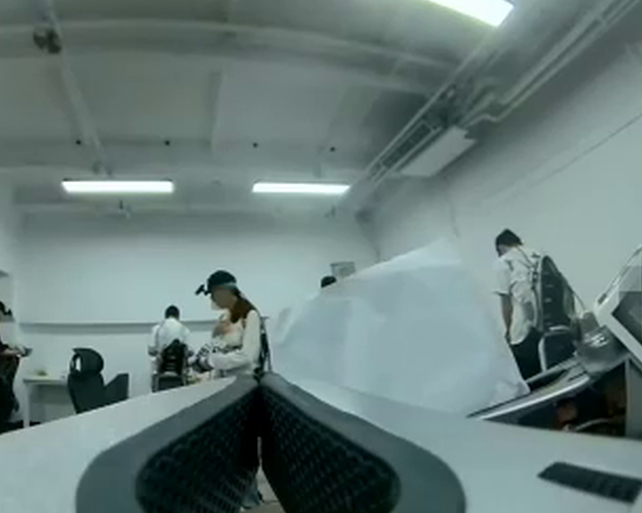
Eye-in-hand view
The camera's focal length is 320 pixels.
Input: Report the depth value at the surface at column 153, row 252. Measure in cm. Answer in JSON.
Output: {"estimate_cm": 422.9}
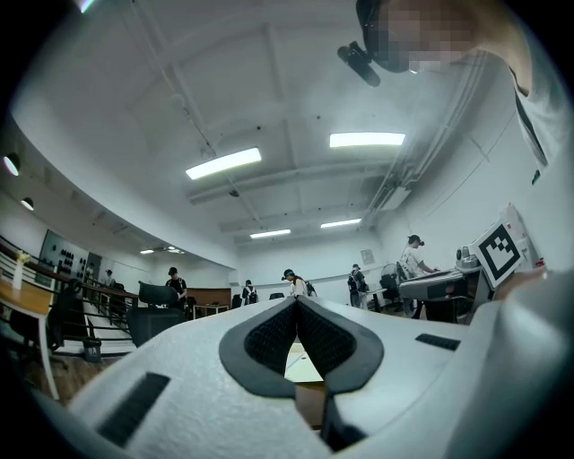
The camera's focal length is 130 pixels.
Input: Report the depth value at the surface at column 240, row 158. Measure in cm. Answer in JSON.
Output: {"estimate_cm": 170.2}
